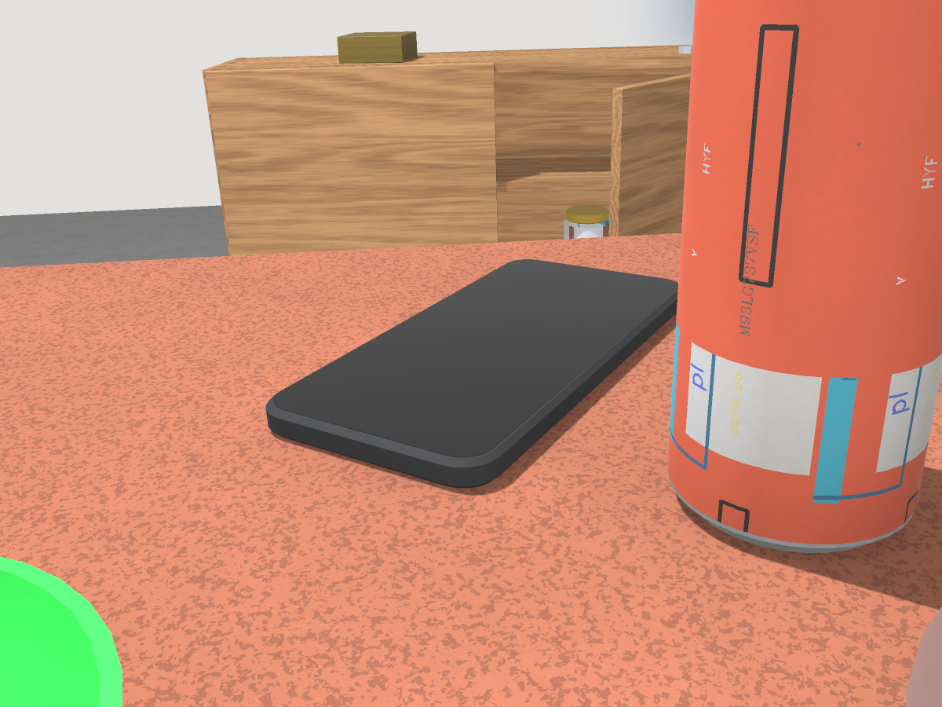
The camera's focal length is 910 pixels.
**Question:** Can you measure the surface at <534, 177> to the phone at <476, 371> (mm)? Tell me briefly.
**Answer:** Best guess: 1246 mm.

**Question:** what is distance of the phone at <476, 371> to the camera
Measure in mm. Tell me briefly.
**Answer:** Close to 256 mm.

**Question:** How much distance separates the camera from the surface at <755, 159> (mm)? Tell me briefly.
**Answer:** The depth is 160 mm.

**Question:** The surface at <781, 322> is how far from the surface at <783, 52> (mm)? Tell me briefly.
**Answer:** Somewhere around 47 mm.

